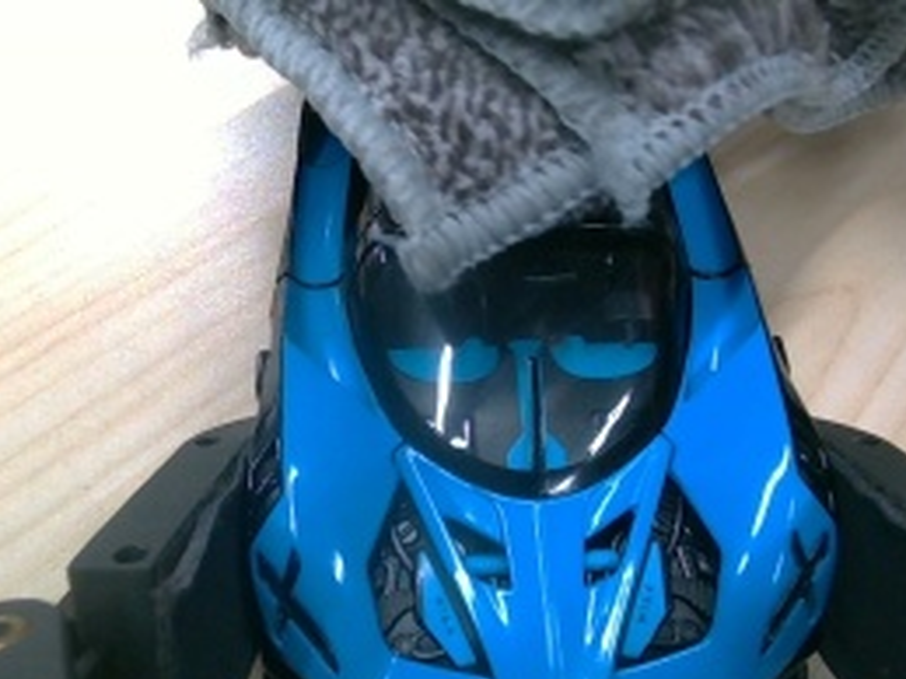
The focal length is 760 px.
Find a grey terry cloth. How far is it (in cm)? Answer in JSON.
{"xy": [512, 110], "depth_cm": 7.9}
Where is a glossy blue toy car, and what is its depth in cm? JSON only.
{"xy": [543, 526], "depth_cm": 7.6}
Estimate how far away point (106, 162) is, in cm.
14.7
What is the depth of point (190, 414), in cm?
12.0
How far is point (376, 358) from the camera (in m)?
0.085
